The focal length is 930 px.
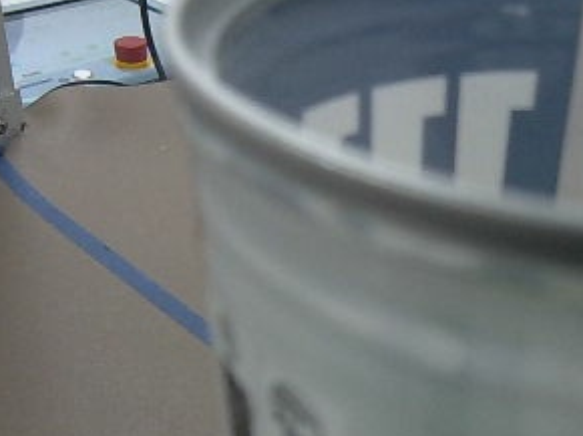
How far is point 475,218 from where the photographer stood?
91mm

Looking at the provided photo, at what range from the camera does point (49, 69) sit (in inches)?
33.76

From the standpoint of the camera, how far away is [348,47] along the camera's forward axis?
0.152 metres

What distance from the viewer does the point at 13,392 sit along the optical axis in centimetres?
36.4

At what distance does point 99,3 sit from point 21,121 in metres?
0.503

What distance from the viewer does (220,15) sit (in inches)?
5.40

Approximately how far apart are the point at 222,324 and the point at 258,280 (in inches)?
0.51

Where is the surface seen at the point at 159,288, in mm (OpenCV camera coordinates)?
(-59, 32, 427)

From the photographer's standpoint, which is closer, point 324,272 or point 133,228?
point 324,272

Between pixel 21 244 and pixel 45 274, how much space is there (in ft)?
0.099

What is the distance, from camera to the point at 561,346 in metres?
0.091

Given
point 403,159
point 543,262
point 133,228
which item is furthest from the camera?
point 133,228

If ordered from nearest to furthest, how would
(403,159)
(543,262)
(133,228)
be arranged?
(543,262)
(403,159)
(133,228)

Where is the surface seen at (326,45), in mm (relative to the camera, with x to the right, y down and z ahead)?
(6, -27, 150)

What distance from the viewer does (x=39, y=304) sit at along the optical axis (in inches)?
16.40

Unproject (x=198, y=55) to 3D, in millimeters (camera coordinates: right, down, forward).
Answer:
(-12, -21, 127)

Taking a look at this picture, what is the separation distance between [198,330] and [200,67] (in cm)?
29.2

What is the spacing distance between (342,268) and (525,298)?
0.065 ft

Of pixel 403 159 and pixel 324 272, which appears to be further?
pixel 403 159

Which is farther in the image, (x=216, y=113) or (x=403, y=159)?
(x=403, y=159)

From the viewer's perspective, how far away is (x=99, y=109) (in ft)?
1.963

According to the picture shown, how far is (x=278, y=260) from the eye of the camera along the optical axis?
103 millimetres
